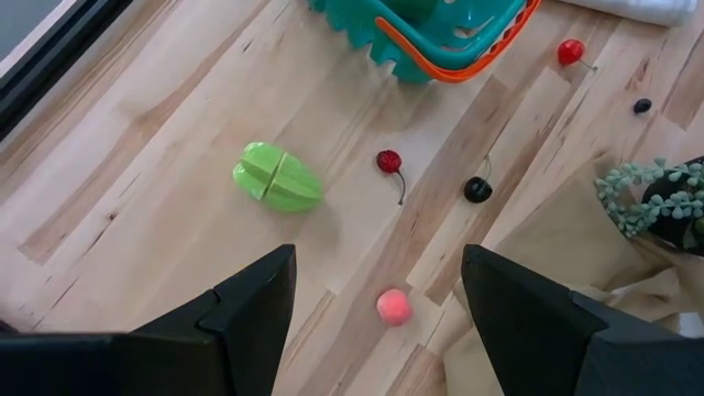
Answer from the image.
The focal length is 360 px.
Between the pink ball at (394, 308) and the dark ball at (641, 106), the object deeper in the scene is the dark ball.
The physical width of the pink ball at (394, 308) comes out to 2.8 cm.
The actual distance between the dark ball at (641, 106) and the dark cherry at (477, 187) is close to 22.2 cm.
